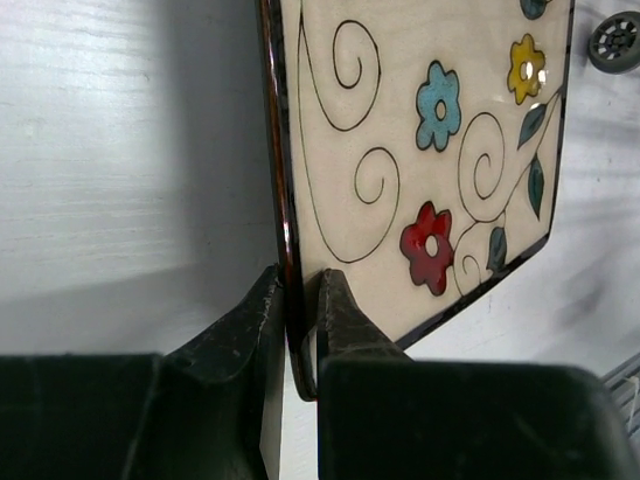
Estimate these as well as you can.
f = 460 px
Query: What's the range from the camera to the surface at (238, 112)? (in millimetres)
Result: about 153 millimetres
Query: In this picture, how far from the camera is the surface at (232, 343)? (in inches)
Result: about 3.3 inches
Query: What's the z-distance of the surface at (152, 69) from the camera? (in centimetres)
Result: about 13.3 centimetres
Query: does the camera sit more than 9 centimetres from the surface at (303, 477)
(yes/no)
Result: yes
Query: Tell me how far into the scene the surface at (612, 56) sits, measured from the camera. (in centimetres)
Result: about 27.9 centimetres
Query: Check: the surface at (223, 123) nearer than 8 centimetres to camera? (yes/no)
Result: no
